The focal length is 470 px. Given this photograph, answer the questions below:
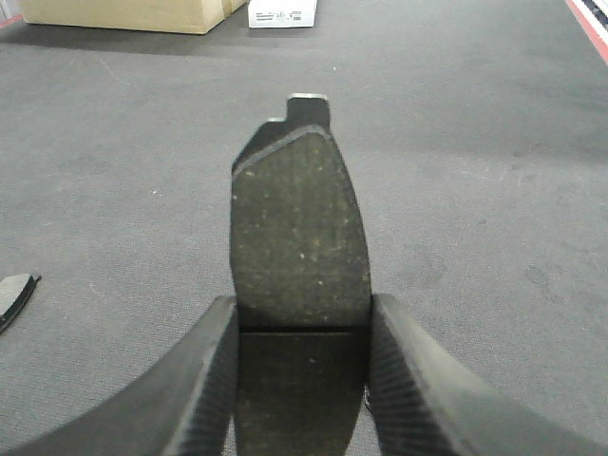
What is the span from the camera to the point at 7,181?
594 millimetres

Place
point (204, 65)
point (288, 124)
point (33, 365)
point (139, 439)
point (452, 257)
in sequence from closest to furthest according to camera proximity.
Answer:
1. point (139, 439)
2. point (288, 124)
3. point (33, 365)
4. point (452, 257)
5. point (204, 65)

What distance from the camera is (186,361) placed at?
88 millimetres

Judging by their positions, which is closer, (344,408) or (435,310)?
(344,408)

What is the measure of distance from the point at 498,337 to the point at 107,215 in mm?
420

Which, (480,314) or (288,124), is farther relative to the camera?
(480,314)

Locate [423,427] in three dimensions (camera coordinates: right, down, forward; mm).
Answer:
(19, 34, 75)

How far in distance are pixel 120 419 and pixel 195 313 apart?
1.191 feet

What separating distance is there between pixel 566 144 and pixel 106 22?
0.939m

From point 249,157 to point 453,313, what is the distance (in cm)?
34.5

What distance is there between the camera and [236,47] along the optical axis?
937 mm

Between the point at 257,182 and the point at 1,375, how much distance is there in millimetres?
383

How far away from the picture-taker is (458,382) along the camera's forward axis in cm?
8.0

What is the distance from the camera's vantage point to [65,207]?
549mm

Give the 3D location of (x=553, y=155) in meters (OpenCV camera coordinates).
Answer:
(0.314, -0.073, 0.594)

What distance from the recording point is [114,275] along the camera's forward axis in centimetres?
46.0

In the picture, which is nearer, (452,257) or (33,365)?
(33,365)

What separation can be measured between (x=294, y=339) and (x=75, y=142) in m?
0.645

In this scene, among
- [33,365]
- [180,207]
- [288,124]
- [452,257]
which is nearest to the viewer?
[288,124]

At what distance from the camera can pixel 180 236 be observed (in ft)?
1.645

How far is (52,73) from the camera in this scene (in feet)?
2.835

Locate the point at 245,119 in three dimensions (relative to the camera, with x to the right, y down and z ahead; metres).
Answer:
(-0.086, -0.140, 0.700)

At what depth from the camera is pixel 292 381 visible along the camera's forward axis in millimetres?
120
